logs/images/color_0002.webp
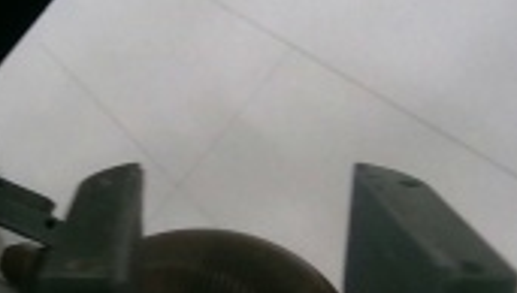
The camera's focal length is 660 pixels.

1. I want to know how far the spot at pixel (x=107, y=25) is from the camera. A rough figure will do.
451 mm.
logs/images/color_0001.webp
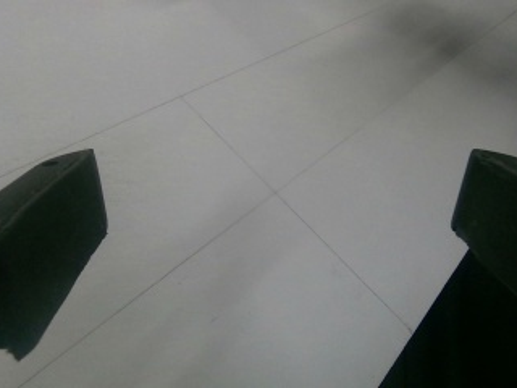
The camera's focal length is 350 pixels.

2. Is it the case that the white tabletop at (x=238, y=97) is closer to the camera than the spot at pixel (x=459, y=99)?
Yes.
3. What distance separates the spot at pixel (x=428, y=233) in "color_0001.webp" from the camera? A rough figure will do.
228 mm.
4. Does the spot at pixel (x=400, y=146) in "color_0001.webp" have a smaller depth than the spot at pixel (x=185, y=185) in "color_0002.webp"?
Yes.
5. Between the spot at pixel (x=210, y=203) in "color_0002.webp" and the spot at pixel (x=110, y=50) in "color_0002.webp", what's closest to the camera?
The spot at pixel (x=210, y=203) in "color_0002.webp".
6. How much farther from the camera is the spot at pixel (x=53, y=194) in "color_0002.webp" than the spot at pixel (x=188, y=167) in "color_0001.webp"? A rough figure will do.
189 mm.
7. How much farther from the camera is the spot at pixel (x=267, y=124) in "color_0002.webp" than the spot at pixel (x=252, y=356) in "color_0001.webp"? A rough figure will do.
163 mm.
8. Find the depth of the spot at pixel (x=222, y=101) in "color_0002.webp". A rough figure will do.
352 mm.
